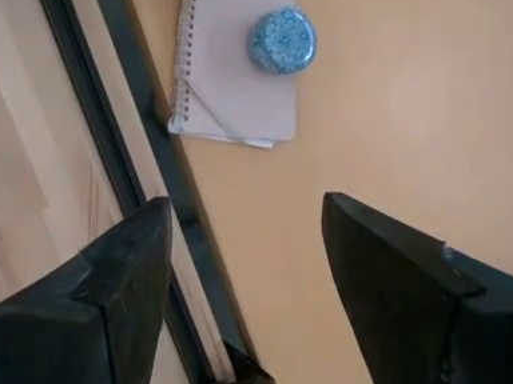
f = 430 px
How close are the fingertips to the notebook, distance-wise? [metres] 0.334 meters
